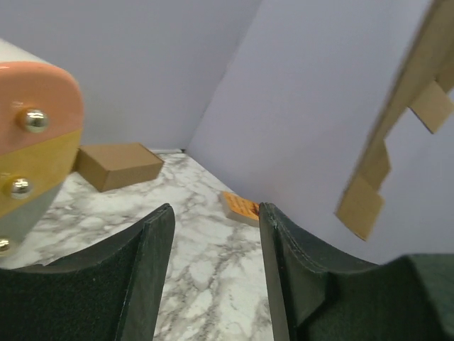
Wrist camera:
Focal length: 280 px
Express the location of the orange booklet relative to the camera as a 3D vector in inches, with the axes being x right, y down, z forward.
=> 1.4, 3.9, 30.2
